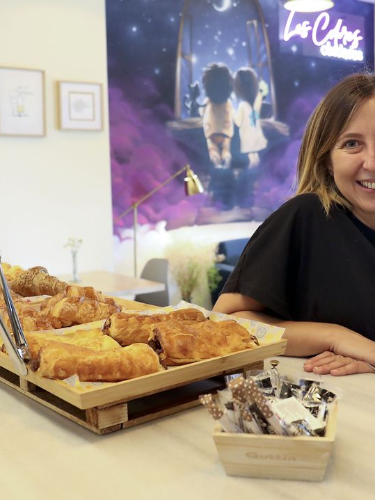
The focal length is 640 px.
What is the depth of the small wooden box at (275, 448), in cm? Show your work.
Edges: (220, 462), (335, 438)
Real size ~ 15.4 cm
Apparent size = sqrt((335 - 220)**2 + (462 - 438)**2) = 117 px
Distance = focal length * real size / apparent size = 640 * 15.4 / 117 = 84.2 cm
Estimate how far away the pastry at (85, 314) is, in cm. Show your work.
Edges: (43, 316), (115, 301)
Real size ~ 16.2 cm
Apparent size = sqrt((115 - 43)**2 + (316 - 301)**2) = 74 px
Distance = focal length * real size / apparent size = 640 * 16.2 / 74 = 140.1 cm
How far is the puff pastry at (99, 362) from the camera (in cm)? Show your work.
Edges: (37, 363), (162, 364)
Real size ~ 20.0 cm
Apparent size = sqrt((162 - 37)**2 + (364 - 363)**2) = 125 px
Distance = focal length * real size / apparent size = 640 * 20.0 / 125 = 102.4 cm
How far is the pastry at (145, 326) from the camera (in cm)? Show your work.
Edges: (102, 326), (205, 320)
Real size ~ 19.8 cm
Apparent size = sqrt((205 - 102)**2 + (326 - 320)**2) = 103 px
Distance = focal length * real size / apparent size = 640 * 19.8 / 103 = 123.0 cm
